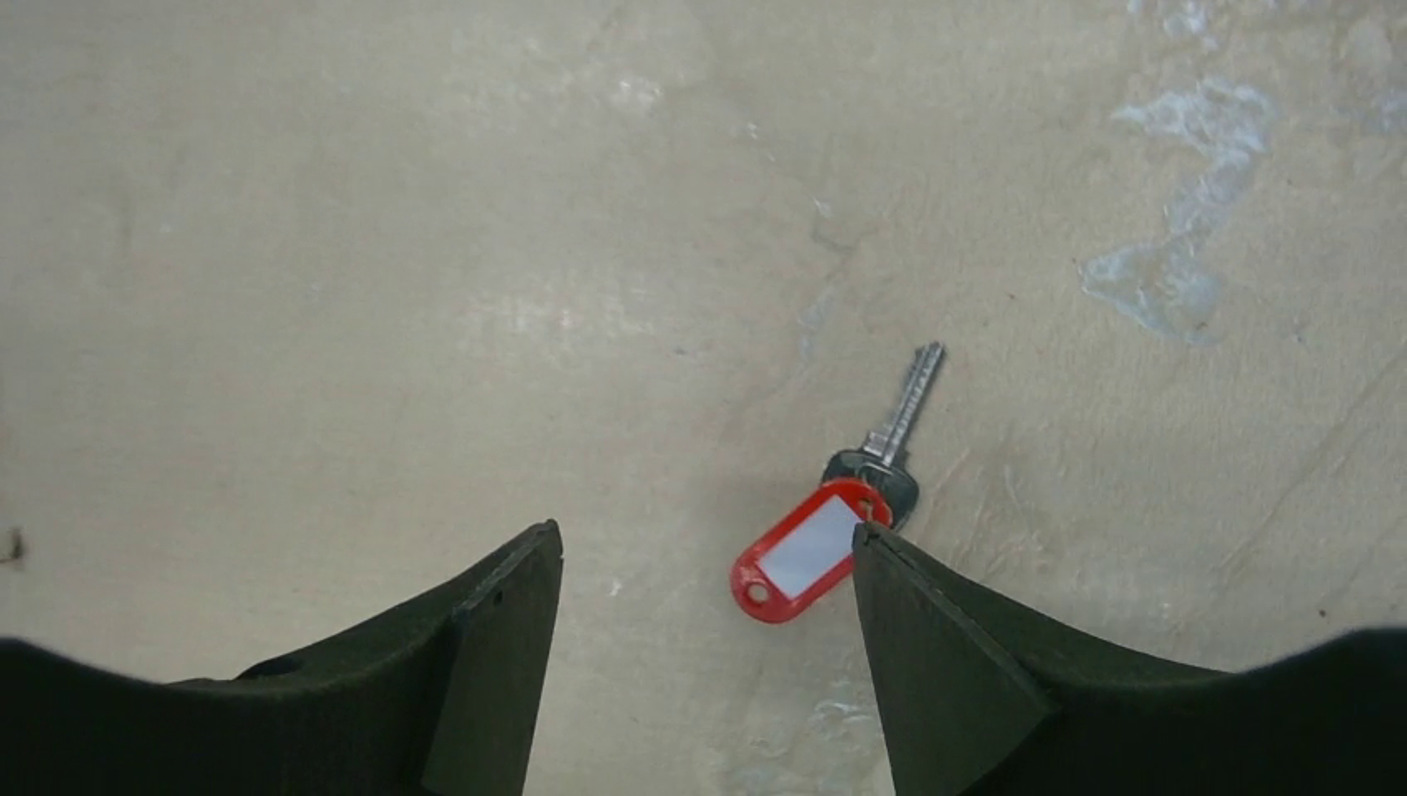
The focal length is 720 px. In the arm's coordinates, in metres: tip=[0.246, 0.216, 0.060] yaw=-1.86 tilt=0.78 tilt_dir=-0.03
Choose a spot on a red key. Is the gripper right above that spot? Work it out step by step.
Red key: pixel (793, 564)
Where the gripper would land: (751, 495)
Error right in the image ~ 0.012 m
Error up in the image ~ -0.017 m
Image right, in the arm's axes = (cos(yaw), sin(yaw)) = (cos(-1.86), sin(-1.86)) = (-0.285, -0.958)
Image up, in the arm's axes = (-sin(yaw), cos(yaw)) = (0.958, -0.285)
Move = error right * image right + error up * image up = 0.012 * (-0.285, -0.958) + (-0.017) * (0.958, -0.285) = (-0.020, -0.007) m
Goal = tip + move = (0.246, 0.216) + (-0.020, -0.007) = (0.226, 0.209) m
Length of the move = sqrt((-0.020)**2 + (-0.007)**2) = 0.021 m
Lined up (within 0.02 m)? 0.021 >= 0.02, so no
